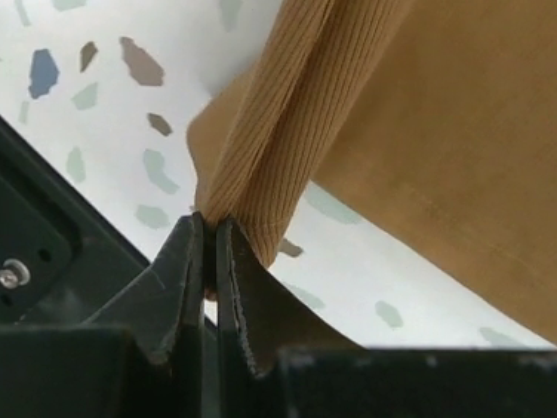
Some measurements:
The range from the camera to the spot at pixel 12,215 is 23.3 cm.
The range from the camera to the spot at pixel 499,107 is 17.0 cm.
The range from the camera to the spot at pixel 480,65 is 16.6 cm.
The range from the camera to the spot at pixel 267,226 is 15.7 cm.
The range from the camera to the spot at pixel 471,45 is 16.4 cm.
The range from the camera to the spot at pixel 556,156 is 17.2 cm.
